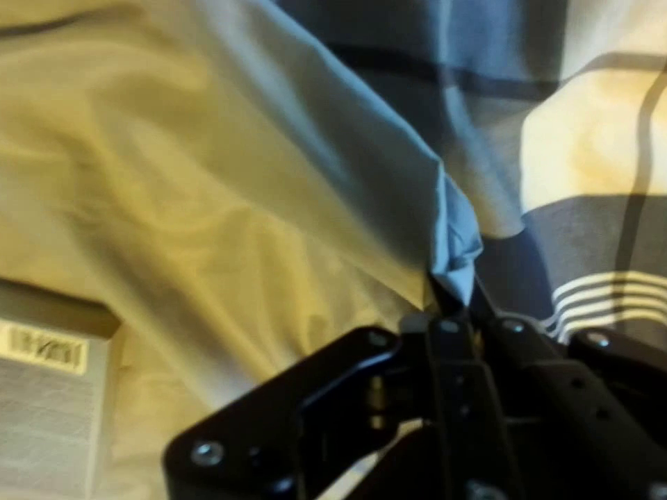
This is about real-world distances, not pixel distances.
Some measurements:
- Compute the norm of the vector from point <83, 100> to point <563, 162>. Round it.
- Roughly 10 inches.
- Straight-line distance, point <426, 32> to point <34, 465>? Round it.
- Roughly 15 inches.
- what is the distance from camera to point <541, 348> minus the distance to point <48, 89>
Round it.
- Roughly -5 inches.
